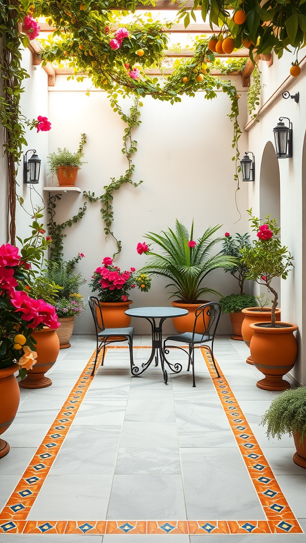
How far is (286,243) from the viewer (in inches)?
202

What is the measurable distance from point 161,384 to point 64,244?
351cm

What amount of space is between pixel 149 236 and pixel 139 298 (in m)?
1.01

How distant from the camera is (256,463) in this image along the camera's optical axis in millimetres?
3068

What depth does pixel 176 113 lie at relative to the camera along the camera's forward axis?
7660 mm

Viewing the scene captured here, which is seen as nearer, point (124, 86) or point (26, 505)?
point (26, 505)

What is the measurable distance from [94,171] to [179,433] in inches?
199

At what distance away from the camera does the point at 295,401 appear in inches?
117

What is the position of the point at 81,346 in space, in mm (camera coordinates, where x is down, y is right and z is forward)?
(1035, -983, 6801)

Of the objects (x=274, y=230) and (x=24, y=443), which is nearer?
(x=24, y=443)

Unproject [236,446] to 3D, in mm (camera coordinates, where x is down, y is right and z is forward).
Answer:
(1185, 561, 3334)

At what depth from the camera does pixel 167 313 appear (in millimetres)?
5266

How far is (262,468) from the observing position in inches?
118

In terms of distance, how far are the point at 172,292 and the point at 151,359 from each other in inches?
101

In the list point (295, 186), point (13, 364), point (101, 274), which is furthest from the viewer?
point (101, 274)

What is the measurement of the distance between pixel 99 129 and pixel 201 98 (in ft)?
5.39

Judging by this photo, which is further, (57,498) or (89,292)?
(89,292)

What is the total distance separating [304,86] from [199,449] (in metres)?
3.17

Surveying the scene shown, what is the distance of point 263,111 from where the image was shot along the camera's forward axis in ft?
20.6

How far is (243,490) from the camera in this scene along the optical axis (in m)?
2.71

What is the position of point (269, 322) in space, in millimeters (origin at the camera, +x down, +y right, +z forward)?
(541, 1238, 5270)

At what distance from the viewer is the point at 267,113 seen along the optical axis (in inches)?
243

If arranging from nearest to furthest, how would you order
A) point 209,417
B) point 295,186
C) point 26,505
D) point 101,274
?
point 26,505 < point 209,417 < point 295,186 < point 101,274
